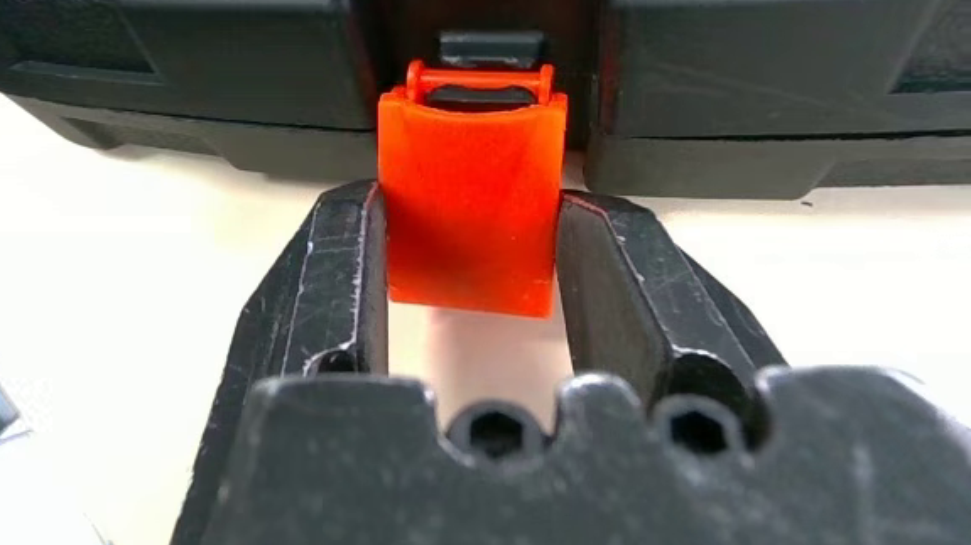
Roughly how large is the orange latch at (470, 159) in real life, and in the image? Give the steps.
Physical size ~ 3.9 cm
Opposite edges: (465, 307), (474, 71)
Size in the image = sqrt((474 - 465)**2 + (307 - 71)**2) = 236 px
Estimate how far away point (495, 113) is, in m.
0.099
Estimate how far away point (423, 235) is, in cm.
10.8
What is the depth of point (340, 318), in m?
0.066
